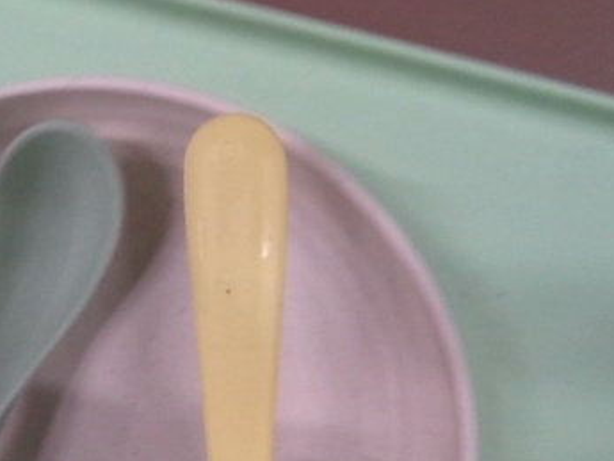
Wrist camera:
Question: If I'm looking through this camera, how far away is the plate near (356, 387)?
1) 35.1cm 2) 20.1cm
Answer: 2

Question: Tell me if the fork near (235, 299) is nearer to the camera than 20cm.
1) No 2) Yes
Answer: 2

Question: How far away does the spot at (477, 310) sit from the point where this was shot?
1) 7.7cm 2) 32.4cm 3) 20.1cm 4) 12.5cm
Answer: 3

